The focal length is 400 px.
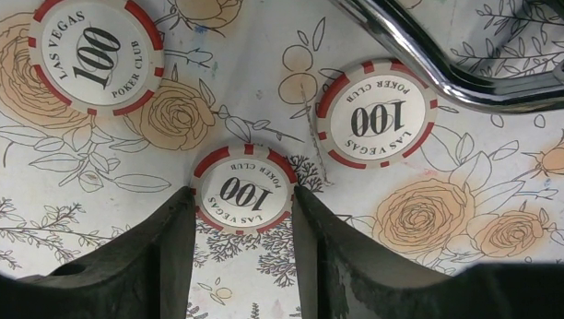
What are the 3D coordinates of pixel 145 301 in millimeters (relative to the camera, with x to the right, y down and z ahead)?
(-24, 25, 69)

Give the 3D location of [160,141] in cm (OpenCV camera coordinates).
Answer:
(-4.2, -0.6, 13.5)

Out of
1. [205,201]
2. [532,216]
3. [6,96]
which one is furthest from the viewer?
[532,216]

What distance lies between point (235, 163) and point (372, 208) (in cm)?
5.8

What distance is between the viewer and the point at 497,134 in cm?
14.8

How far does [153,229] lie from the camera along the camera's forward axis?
0.321 feet

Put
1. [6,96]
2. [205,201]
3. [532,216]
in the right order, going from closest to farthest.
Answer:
[6,96] → [205,201] → [532,216]

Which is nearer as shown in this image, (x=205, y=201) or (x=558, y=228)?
(x=205, y=201)

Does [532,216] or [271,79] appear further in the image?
[532,216]

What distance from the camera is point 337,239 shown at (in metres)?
0.094

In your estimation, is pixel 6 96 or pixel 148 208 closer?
pixel 6 96

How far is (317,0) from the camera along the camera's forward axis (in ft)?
0.380

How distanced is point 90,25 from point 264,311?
0.145 m

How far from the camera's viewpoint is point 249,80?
127 millimetres

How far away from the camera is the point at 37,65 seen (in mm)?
114

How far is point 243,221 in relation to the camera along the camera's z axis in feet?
0.518

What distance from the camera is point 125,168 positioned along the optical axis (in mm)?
140

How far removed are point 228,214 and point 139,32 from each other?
0.248 feet

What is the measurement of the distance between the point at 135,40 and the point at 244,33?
0.107 feet

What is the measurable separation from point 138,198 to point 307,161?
0.065 m

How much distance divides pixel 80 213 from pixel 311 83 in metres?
0.101

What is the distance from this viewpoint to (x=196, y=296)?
0.181 m

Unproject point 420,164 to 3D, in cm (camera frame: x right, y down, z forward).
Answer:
(5.1, 0.2, 15.2)
